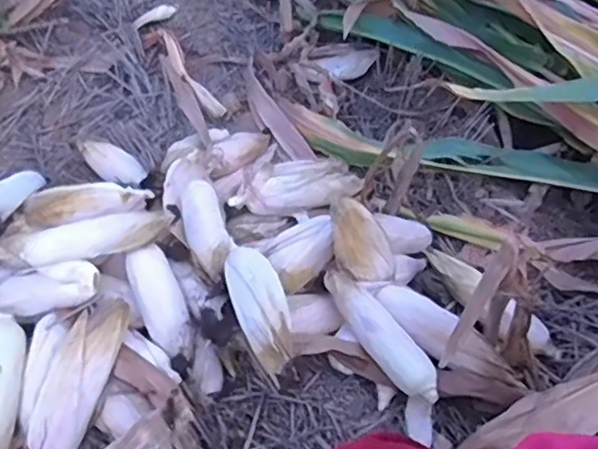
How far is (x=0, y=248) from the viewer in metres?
1.005

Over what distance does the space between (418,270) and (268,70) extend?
693 millimetres

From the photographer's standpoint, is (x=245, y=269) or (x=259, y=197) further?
(x=259, y=197)

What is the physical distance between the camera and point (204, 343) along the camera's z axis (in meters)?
0.904

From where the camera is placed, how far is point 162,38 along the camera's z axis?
1.564 meters

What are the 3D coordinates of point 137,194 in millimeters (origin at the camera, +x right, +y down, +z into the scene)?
(-279, -51, 1070)

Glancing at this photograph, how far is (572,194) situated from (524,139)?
171 millimetres

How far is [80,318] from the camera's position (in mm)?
866

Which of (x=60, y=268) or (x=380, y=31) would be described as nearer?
(x=60, y=268)

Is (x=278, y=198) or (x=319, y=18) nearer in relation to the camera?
(x=278, y=198)

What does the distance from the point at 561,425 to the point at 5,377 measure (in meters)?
0.705

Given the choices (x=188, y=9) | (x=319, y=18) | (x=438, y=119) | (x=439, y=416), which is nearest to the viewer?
(x=439, y=416)

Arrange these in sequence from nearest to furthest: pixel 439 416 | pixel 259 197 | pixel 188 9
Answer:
pixel 439 416 → pixel 259 197 → pixel 188 9

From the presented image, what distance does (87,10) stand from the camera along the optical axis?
1.823m

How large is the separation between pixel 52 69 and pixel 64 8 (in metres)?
0.371

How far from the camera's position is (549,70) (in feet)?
3.934

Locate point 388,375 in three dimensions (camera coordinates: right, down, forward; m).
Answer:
(0.124, 0.209, 0.864)

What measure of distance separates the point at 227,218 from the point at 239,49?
2.307 feet

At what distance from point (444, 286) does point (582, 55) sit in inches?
19.24

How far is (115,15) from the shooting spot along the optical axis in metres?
1.819

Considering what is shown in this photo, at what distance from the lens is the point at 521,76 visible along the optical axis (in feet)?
3.821

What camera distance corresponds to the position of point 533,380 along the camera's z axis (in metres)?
0.854

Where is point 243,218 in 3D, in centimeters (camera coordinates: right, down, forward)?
(-9.5, -1.1, 106.1)
